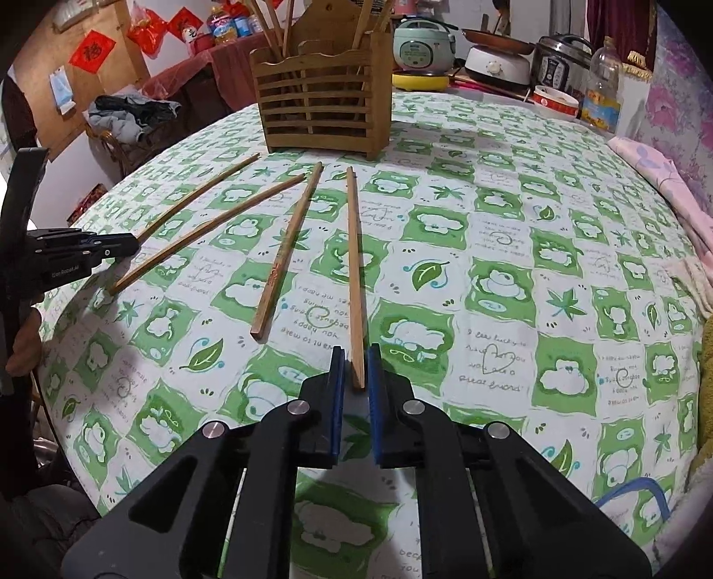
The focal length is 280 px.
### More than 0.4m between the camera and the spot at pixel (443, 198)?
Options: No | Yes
No

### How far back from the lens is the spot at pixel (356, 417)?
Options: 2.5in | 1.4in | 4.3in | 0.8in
4.3in

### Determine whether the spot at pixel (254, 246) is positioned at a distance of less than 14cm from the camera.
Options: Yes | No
No

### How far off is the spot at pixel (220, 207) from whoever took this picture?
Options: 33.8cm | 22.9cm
22.9cm

